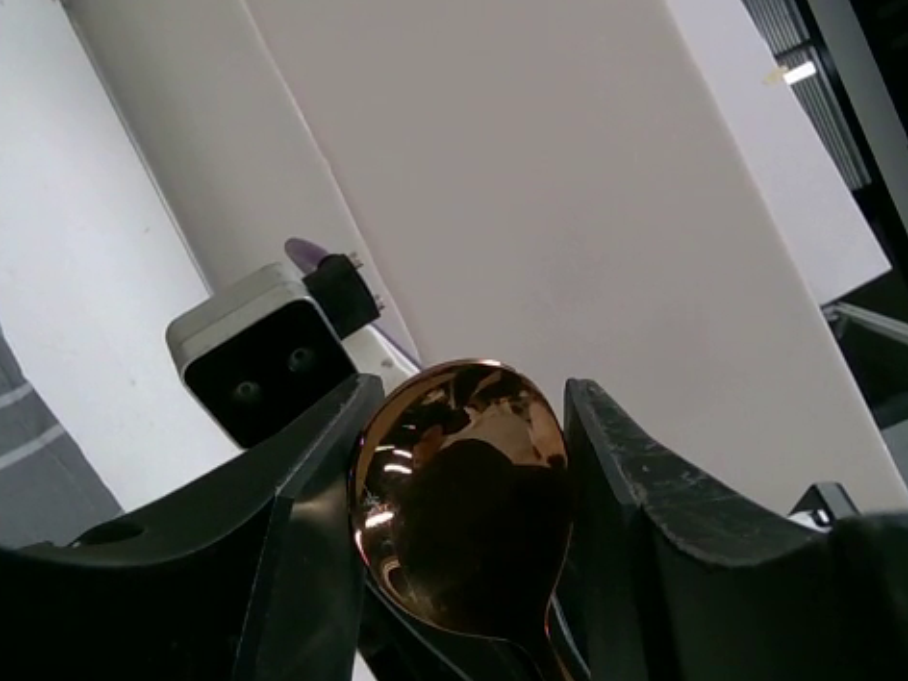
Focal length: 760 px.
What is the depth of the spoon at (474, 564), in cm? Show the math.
Physical size ≈ 3.1 cm
Endpoints: (373, 575), (564, 555)
Apparent size = √((564 - 373)² + (575 - 555)²) = 192 px
Distance from the camera = focal length × physical size / apparent size = 760 × 3.1 / 192 = 12.3 cm
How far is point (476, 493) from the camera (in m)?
0.123
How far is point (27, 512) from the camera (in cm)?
40.2
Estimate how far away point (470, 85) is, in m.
0.753
